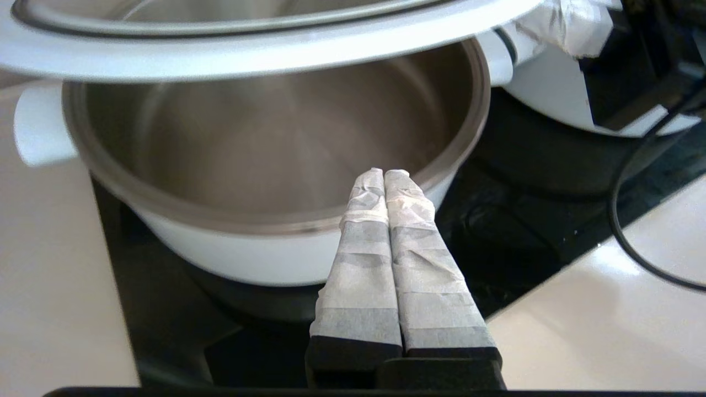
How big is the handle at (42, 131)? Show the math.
Real span ≈ 5.6 cm
Opposite edges: (32, 86), (50, 163)
Span in pixels = √((50 − 32)² + (163 − 86)²) = 79 px
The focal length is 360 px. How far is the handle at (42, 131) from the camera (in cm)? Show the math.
Depth = focal length × real span / span in pixels = 360 × 5.6 / 79 = 25.5 cm
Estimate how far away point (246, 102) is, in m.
0.373
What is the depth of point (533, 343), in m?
0.296
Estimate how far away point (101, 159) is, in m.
0.225
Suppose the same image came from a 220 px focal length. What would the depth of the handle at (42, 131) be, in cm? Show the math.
Depth = focal length × real span / span in pixels = 220 × 5.6 / 79 = 15.6 cm
